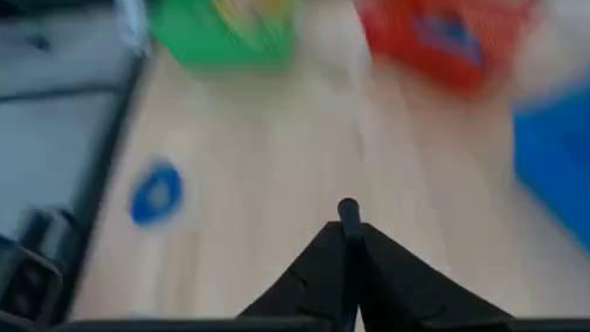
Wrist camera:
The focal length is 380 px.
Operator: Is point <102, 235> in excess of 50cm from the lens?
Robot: No.
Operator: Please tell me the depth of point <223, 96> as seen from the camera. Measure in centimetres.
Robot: ~41.8cm.
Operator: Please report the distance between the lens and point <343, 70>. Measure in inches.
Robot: ~16.5in.
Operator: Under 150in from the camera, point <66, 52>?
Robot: Yes.
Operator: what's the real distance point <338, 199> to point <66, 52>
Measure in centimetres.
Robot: ~219.6cm.
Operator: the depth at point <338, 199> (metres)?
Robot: ~0.317m.
